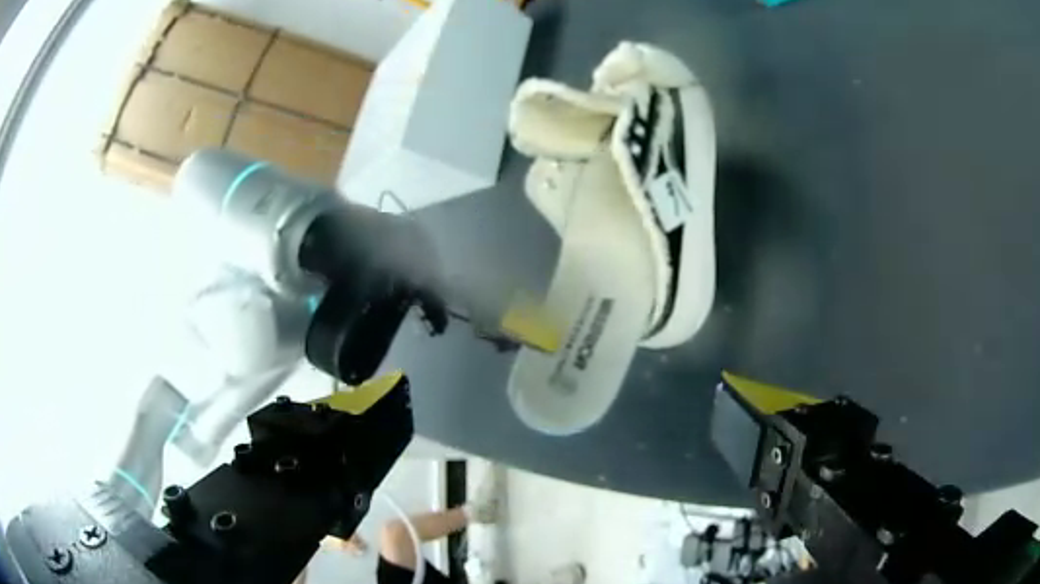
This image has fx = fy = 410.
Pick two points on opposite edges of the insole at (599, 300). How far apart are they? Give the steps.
Real size: about 6.4 cm
Endpoints: (552, 285), (647, 317)
Size in the image = sqrt((647 - 552)^2 + (317 - 285)^2) = 100 px
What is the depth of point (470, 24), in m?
0.519
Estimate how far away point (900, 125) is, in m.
0.197
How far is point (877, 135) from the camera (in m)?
0.209
